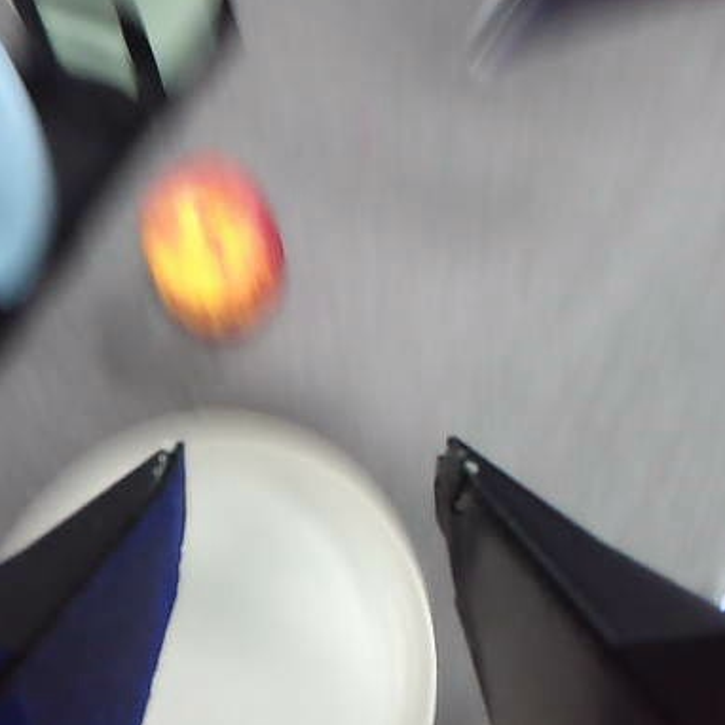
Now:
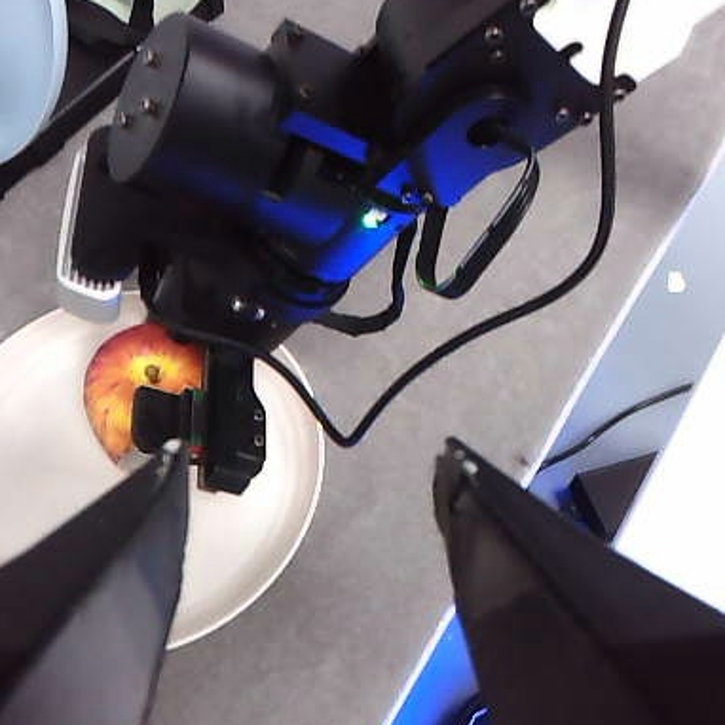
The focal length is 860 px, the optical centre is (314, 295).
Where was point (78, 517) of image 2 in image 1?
on the gripper
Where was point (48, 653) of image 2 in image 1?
on the gripper
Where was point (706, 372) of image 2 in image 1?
out of view
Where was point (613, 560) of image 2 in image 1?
on the gripper
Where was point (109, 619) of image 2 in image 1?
on the gripper
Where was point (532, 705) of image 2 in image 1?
on the gripper
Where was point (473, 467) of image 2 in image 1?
on the gripper
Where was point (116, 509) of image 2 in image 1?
on the gripper
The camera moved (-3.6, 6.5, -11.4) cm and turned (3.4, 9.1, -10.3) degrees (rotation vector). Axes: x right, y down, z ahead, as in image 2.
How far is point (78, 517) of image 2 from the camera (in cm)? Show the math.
Same point in image 1: it moves with the camera, so can't triangulate
Depth by eye ≈ 10.4 cm
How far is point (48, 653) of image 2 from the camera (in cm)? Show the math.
Same point in image 1: it moves with the camera, so can't triangulate
Depth by eye ≈ 7.8 cm
